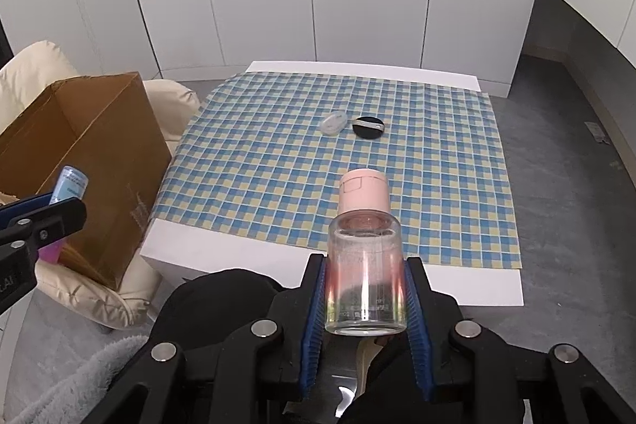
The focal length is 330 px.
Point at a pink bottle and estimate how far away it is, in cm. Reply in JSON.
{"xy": [366, 303], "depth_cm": 10.4}
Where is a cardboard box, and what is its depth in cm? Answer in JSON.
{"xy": [96, 126], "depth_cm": 34.7}
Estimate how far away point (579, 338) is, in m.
0.735
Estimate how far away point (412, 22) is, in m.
1.255
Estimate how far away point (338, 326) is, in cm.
10.5
